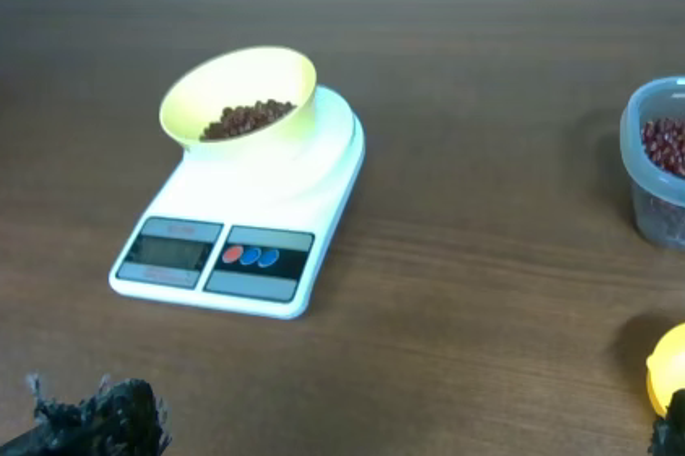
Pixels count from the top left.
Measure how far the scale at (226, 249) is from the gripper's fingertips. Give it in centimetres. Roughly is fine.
About 31 cm from the scale at (226, 249).
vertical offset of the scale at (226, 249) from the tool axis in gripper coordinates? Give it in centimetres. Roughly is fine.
Go 11 cm down.
